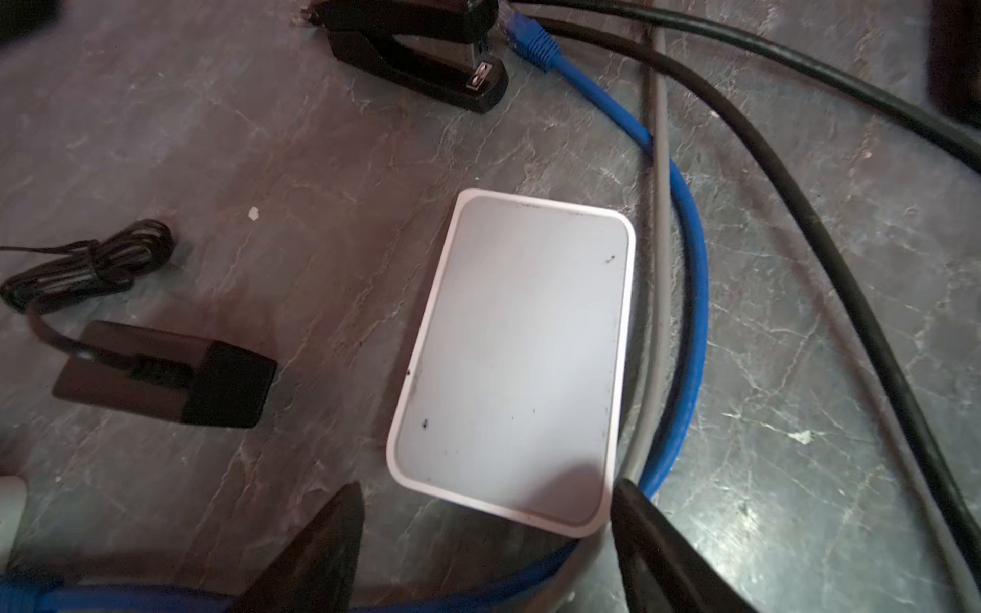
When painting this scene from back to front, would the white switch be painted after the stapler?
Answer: yes
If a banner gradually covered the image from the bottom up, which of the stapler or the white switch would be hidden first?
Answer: the white switch
